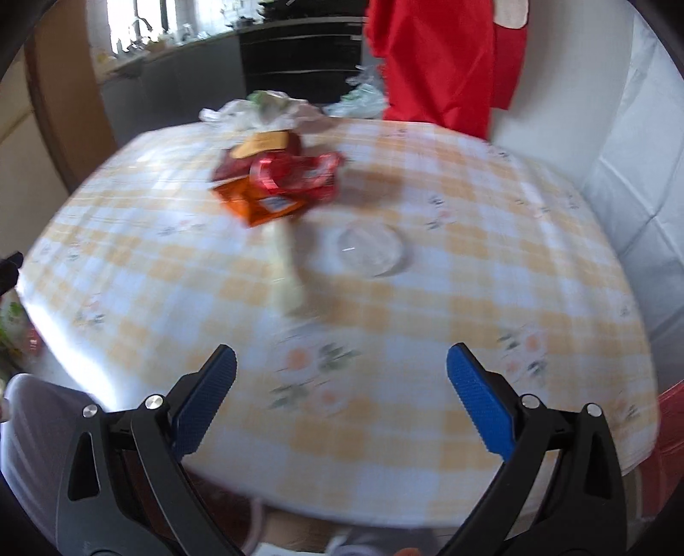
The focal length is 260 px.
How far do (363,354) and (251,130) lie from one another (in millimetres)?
480

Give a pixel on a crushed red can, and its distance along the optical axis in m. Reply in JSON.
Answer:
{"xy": [295, 175], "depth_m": 0.278}

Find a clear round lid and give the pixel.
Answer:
(370, 250)

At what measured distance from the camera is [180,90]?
125.1cm

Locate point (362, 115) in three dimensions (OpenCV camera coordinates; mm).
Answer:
(87, -694, 1004)

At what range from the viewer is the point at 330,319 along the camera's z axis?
0.708 ft

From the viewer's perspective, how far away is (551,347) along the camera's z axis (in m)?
0.193

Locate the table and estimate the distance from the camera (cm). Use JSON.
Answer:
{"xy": [427, 448], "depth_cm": 15.2}

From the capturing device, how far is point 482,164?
1.273ft

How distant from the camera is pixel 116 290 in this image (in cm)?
22.5

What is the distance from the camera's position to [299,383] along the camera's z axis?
18.3cm

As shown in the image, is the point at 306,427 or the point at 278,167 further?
the point at 278,167

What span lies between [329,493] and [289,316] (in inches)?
5.75

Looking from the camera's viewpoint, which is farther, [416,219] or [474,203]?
[474,203]

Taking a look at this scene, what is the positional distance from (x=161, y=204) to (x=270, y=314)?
0.883ft

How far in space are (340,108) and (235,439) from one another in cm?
124.5

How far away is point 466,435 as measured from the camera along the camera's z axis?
6.12 inches

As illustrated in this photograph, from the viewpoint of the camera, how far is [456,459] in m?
0.145

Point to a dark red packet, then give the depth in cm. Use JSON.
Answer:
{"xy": [260, 147], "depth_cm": 33.3}

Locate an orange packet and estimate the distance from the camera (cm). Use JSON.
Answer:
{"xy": [256, 205], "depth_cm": 28.4}

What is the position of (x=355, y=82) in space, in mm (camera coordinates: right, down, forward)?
(66, -1035, 1147)

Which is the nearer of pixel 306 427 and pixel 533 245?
pixel 306 427
